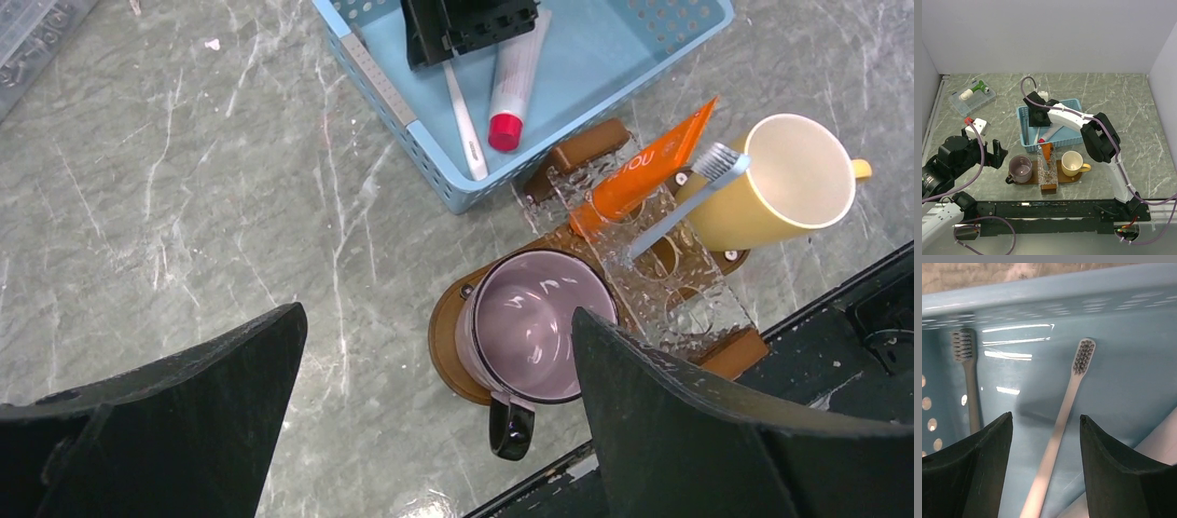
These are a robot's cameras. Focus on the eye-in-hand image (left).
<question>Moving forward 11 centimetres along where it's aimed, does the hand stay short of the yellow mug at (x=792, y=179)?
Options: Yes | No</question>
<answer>Yes</answer>
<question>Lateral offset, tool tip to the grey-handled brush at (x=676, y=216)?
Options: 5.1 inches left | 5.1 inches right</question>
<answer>5.1 inches right</answer>
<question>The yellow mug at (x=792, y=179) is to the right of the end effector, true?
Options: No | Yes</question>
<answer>Yes</answer>
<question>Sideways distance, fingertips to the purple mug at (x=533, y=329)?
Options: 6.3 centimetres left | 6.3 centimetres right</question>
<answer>6.3 centimetres right</answer>
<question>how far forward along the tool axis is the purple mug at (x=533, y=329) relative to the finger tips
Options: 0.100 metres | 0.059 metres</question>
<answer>0.100 metres</answer>
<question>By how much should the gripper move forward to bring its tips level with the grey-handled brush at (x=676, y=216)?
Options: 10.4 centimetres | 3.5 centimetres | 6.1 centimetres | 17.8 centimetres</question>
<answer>10.4 centimetres</answer>
